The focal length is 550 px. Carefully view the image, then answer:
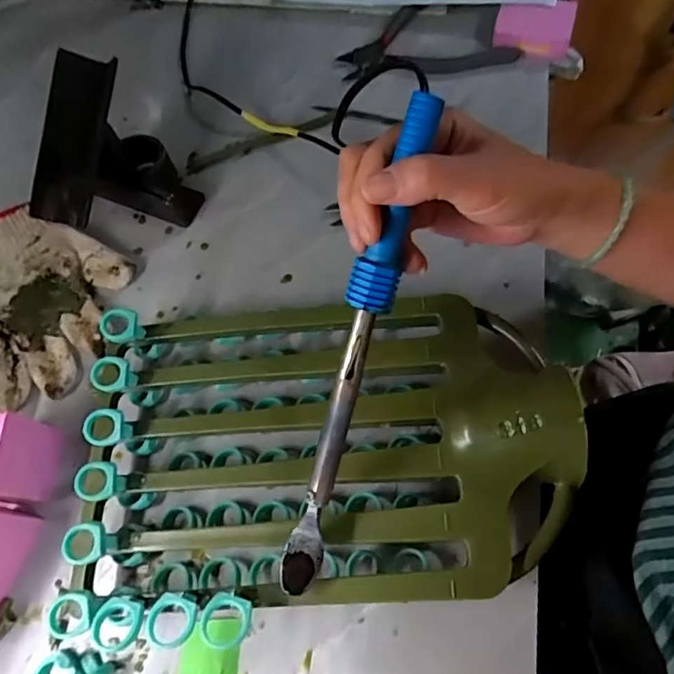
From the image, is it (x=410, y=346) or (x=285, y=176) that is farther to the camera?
(x=285, y=176)

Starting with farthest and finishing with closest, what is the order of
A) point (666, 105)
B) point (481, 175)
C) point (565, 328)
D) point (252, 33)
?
point (565, 328)
point (666, 105)
point (252, 33)
point (481, 175)

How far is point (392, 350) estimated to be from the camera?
0.39 meters

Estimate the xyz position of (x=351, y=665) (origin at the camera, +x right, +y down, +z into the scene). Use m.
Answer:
(0.010, 0.212, 0.354)

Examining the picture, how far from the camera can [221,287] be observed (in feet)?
1.58

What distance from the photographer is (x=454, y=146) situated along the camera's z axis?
0.916ft

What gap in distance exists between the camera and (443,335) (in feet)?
1.26

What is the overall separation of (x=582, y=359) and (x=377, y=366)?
0.97m

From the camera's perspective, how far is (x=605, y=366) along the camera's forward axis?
0.54 meters

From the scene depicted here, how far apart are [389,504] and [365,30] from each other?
0.52 metres

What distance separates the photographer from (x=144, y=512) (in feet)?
1.34

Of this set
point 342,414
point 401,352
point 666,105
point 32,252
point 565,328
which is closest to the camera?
point 342,414

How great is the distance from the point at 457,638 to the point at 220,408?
0.768 feet

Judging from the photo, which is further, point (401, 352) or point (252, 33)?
point (252, 33)

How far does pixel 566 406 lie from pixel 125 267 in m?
0.38

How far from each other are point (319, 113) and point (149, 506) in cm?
40.6

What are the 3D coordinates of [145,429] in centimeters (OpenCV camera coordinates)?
(-13.7, 6.6, 40.0)

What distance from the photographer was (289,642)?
364mm

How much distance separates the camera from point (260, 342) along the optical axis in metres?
0.45

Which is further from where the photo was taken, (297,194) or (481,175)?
(297,194)

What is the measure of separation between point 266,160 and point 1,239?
254 millimetres

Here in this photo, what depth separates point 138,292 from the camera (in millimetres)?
494

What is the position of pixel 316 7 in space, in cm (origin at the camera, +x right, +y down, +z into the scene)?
(-2.3, -38.0, 62.9)
